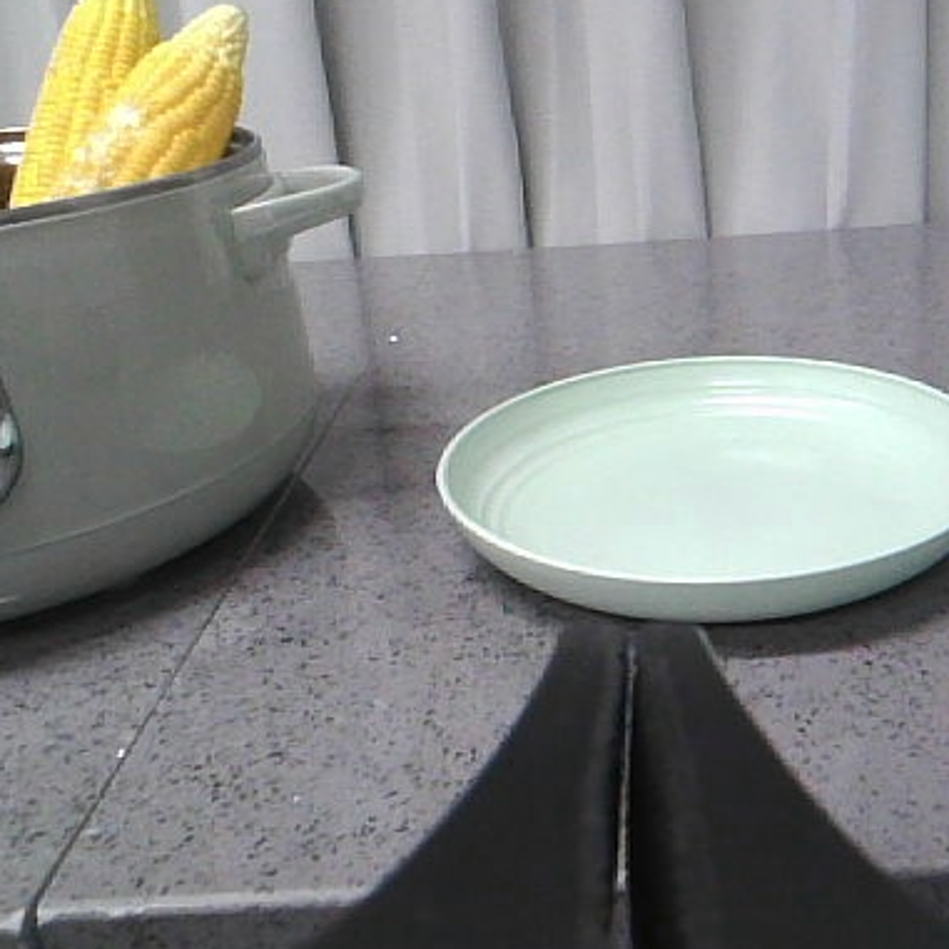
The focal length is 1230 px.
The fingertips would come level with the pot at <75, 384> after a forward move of 246mm.
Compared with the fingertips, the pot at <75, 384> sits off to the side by 162mm to the left.
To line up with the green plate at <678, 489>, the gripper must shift right.
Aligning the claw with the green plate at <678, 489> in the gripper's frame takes 21mm to the right and 119mm down.
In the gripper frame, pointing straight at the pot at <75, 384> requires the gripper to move down.
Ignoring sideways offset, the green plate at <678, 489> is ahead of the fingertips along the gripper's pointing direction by 309mm.
